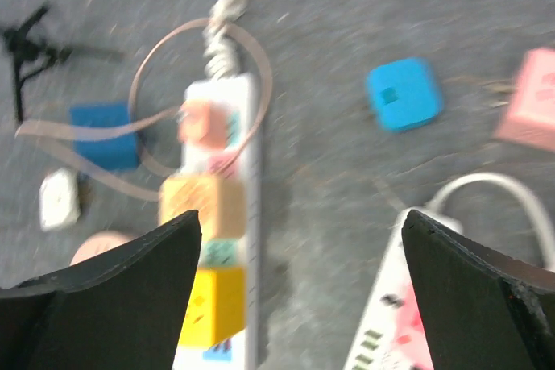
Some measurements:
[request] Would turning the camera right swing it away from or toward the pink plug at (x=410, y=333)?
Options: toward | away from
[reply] toward
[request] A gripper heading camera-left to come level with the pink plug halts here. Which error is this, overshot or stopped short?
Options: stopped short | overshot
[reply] overshot
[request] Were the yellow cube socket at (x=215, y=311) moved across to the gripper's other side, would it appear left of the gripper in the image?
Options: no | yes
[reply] no
